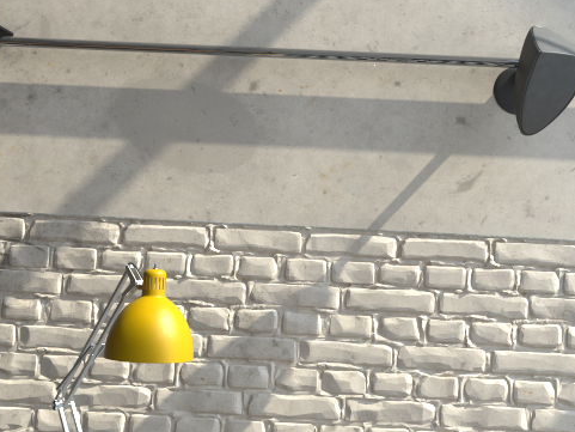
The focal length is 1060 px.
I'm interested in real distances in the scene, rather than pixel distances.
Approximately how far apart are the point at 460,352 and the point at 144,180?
1.05 meters

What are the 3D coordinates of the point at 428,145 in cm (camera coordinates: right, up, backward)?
(41, 21, -309)

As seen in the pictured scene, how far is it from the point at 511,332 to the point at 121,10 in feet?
4.91

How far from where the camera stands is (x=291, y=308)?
10.2 feet

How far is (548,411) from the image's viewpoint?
3041 mm

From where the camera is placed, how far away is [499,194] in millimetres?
3069

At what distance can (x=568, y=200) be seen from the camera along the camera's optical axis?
3.05 meters

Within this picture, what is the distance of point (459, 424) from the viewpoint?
3068 mm

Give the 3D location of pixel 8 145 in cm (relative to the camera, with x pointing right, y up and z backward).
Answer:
(-83, 21, -321)

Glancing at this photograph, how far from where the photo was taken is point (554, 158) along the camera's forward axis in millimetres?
3056

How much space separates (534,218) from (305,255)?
677 millimetres

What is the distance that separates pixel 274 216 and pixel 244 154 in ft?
0.66

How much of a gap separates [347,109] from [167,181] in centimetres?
57

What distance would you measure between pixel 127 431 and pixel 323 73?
118cm

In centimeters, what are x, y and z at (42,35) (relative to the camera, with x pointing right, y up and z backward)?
(-74, 55, -321)

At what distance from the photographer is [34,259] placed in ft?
10.5

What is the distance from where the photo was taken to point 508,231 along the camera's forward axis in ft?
10.0

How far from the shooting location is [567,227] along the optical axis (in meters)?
3.05
